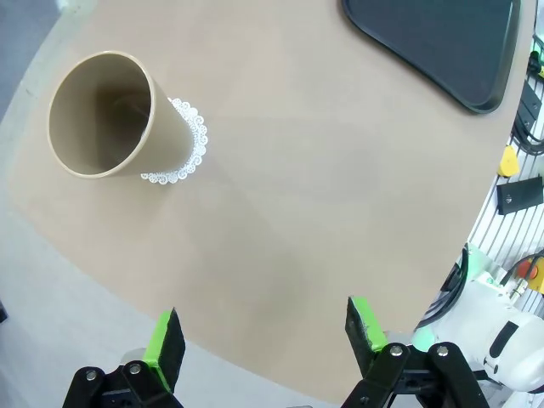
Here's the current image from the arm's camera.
* **depth reading for the spot at x=400, y=59:** 33.7 cm
* **the spot at x=326, y=310 depth:** 34.8 cm
* **the spot at x=311, y=371 depth value:** 35.3 cm
* **camera-to-spot at x=63, y=252 distance:** 33.1 cm
